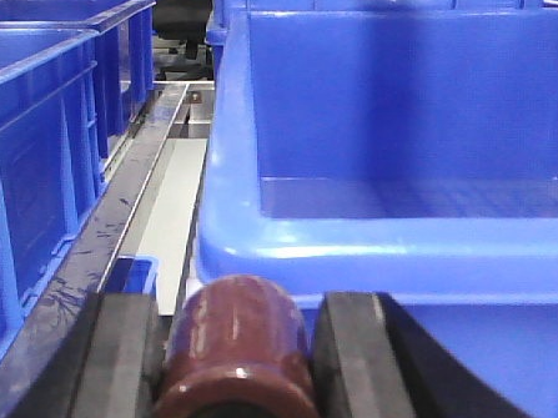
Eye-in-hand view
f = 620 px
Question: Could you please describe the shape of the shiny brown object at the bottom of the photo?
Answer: The shiny brown object has a rounded, cylindrical shape.

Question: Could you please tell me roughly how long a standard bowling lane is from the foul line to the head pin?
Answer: About 60 feet (18.3 metres)

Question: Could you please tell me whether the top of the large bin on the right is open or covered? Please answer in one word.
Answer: Open

Question: Estimate how far from the lens the surface at (451, 66) is.
Answer: 23 inches

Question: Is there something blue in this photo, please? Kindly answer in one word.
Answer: Yes

Question: what is distance of the surface at (229, 220) to the camera
Answer: 6 inches

Question: If you measured from the camera, would the dark brown cylindrical capacitor seen at (237, 332) or the blue bin seen at (400, 241) be closer?
Answer: The dark brown cylindrical capacitor

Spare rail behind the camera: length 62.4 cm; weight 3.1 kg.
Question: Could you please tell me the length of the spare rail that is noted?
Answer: The spare rail is noted as being 62.4 cm long.

Question: Estimate the camera's range to the surface at (155, 387).
Answer: 4 inches

